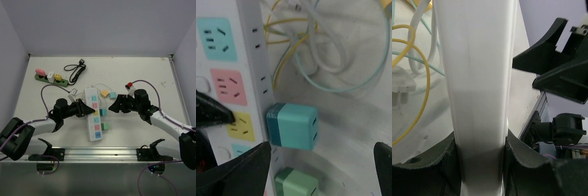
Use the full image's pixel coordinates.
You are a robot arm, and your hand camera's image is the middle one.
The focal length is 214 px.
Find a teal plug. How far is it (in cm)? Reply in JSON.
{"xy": [292, 126], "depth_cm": 19.3}
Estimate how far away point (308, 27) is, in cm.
29.1
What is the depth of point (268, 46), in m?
0.346
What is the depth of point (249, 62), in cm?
17.7
